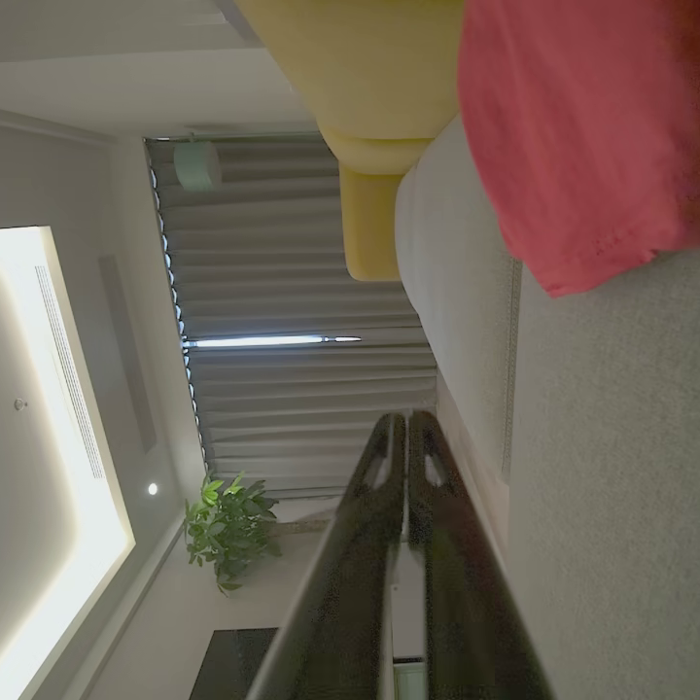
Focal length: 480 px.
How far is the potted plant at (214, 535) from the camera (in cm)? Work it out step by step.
True span: about 57.3 cm
Endpoints: (185, 538), (268, 531)
Span in the image = sqrt((268 - 185)^2 + (538 - 531)^2) = 83 px
Distance = focal length * true span / span in the image = 480 * 57.3 / 83 = 331.4 cm
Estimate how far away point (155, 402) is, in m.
3.862
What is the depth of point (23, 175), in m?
2.463
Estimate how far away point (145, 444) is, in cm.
372.2
